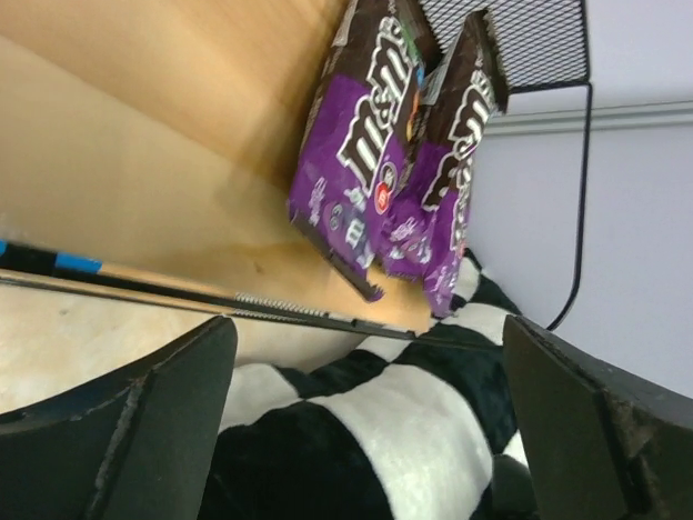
### What distance separates the spot at [518, 111] from the camera? No need to be exact.
814 mm from the camera.

### Need depth of the spot at [50, 499] from the camera. No need to be exact.
It's about 63 mm away.

### Calculate the distance from the spot at [157, 73] to the spot at [618, 386]. No need to be exact.
Straight line: 121 mm.

